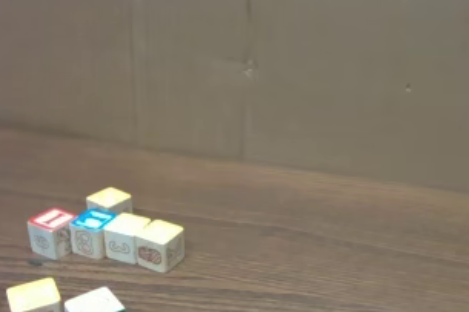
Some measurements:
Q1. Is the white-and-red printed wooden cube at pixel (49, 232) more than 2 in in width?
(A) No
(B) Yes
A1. A

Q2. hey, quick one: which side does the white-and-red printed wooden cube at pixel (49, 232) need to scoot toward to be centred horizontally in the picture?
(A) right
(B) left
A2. A

